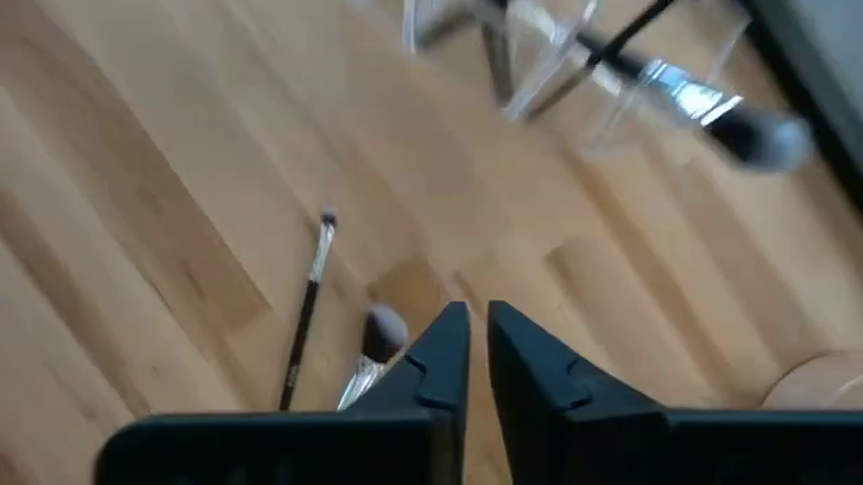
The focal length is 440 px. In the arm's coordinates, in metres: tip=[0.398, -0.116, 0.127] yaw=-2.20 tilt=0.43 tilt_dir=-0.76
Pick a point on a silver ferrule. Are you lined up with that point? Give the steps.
Silver ferrule: pixel (691, 100)
Where the gripper would land: (445, 293)
Gap right in the picture ≈ 0.081 m
Gap up in the picture ≈ 0.072 m
Picture right, in the arm's axes = (cos(yaw), sin(yaw)) = (cos(-2.20), sin(-2.20)) = (-0.589, -0.808)
Picture up, in the arm's axes = (-sin(yaw), cos(yaw)) = (0.808, -0.589)
Move = gap right × picture right + gap up × picture up = 0.081 × (-0.589, -0.808) + 0.072 × (0.808, -0.589) = (0.010, -0.108) m
Target = tip + move = (0.398, -0.116) + (0.010, -0.108) = (0.408, -0.224) m
Length of the move = √(0.010² + (-0.108)²) = 0.108 m
Lined up (within 0.02 m)? 0.108 ≥ 0.02, so no
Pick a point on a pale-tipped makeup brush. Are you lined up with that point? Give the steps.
Pale-tipped makeup brush: pixel (384, 332)
Where the gripper would land: (445, 293)
Gap right in the picture ≈ -0.032 m
Gap up in the picture ≈ -0.019 m
Picture right, in the arm's axes = (cos(yaw), sin(yaw)) = (cos(-2.20), sin(-2.20)) = (-0.589, -0.808)
Picture up, in the arm's axes = (-sin(yaw), cos(yaw)) = (0.808, -0.589)
Move = gap right × picture right + gap up × picture up = -0.032 × (-0.589, -0.808) + (-0.019) × (0.808, -0.589) = (0.003, 0.037) m
Target = tip + move = (0.398, -0.116) + (0.003, 0.037) = (0.401, -0.079) m
Length of the move = √(0.003² + 0.037²) = 0.037 m
Lined up (within 0.02 m)? 0.037 ≥ 0.02, so no
